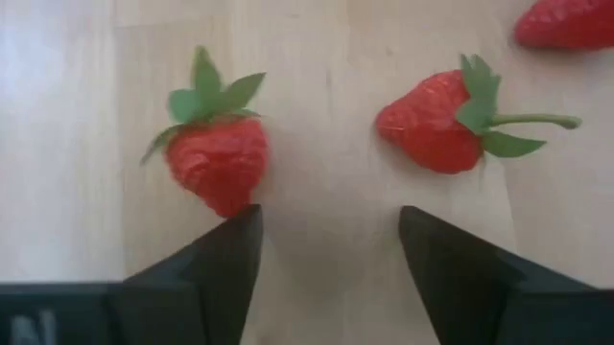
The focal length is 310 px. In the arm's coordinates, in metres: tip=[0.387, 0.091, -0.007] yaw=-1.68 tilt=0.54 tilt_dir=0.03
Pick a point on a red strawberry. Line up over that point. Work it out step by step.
Red strawberry: at (570, 24)
Spot straight below the gripper: (335, 224)
Error right in the image ≈ 0.078 m
Error up in the image ≈ 0.066 m
Image right, in the arm's axes = (cos(yaw), sin(yaw)) = (cos(-1.68), sin(-1.68)) = (-0.109, -0.994)
Image up, in the arm's axes = (-sin(yaw), cos(yaw)) = (0.994, -0.109)
Move = error right × image right + error up × image up = 0.078 × (-0.109, -0.994) + 0.066 × (0.994, -0.109) = (0.057, -0.085) m
Target = tip + move = (0.387, 0.091) + (0.057, -0.085) = (0.444, 0.006) m
Distance to move = √(0.057² + (-0.085)²) = 0.102 m
Lined up to begin with (within 0.02 m)? 0.102 ≥ 0.02, so no
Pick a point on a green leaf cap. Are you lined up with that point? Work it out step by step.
Green leaf cap: at (476, 115)
Spot straight below the gripper: (335, 224)
Error right in the image ≈ 0.042 m
Error up in the image ≈ 0.032 m
Image right, in the arm's axes = (cos(yaw), sin(yaw)) = (cos(-1.68), sin(-1.68)) = (-0.109, -0.994)
Image up, in the arm's axes = (-sin(yaw), cos(yaw)) = (0.994, -0.109)
Move = error right × image right + error up × image up = 0.042 × (-0.109, -0.994) + 0.032 × (0.994, -0.109) = (0.027, -0.045) m
Target = tip + move = (0.387, 0.091) + (0.027, -0.045) = (0.414, 0.046) m
Distance to move = √(0.027² + (-0.045)²) = 0.052 m
Lined up (within 0.02 m)? 0.052 ≥ 0.02, so no
